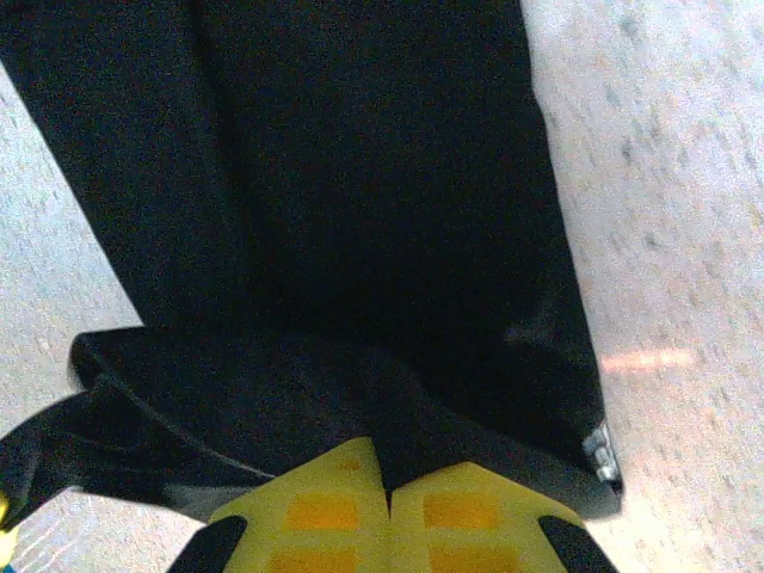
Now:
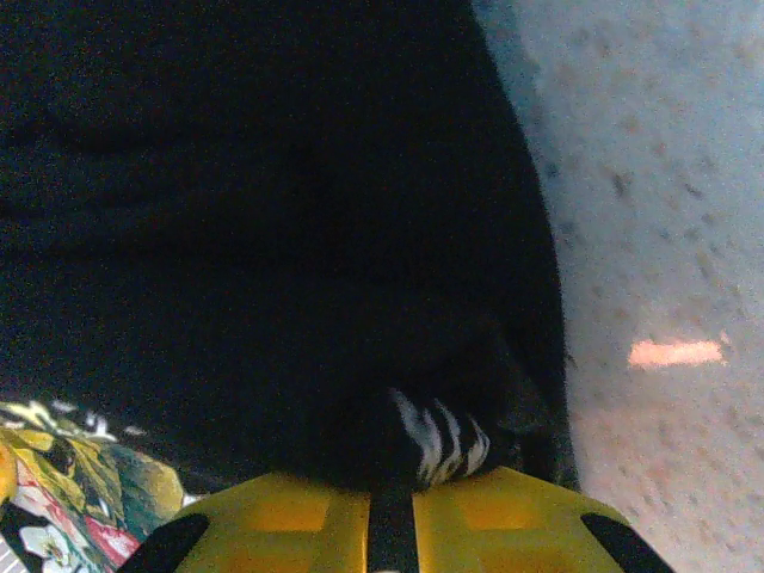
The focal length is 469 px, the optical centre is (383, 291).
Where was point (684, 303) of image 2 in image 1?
[585, 177]
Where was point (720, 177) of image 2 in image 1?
[593, 114]
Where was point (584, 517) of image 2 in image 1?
on the gripper
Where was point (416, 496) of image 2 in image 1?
on the gripper
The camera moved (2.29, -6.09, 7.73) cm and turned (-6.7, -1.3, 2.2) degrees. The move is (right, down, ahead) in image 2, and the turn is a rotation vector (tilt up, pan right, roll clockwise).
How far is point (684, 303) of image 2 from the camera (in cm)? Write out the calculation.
Match in image 1: (585, 177)
Lens distortion: small
Corrected for the turn = (585, 177) rotated by (6.7, 1.3, -2.2) degrees = (600, 107)
Disparity in y = 107 - 303 = -196 px
Pixels from centre = 107 - 291 = -184 px
Depth = (focal length * move down - pixels from centre * move ahead) / disparity = (469 * (-6.09) - (-184) * 7.73) / (-196) = (-2856.21 - (-1422.32)) / (-196) = -1433.89 / (-196) = 7.3 cm
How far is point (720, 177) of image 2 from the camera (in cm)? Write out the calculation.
Match in image 1: (593, 114)
Lens distortion: small
Corrected for the turn = (593, 114) rotated by (6.7, 1.3, -2.2) degrees = (609, 37)
Disparity in y = 37 - 177 = -140 px
Pixels from centre = 37 - 291 = -254 px
Depth = (focal length * move down - pixels from centre * move ahead) / disparity = (469 * (-6.09) - (-254) * 7.73) / (-140) = (-2856.21 - (-1963.42)) / (-140) = -892.79 / (-140) = 6.4 cm
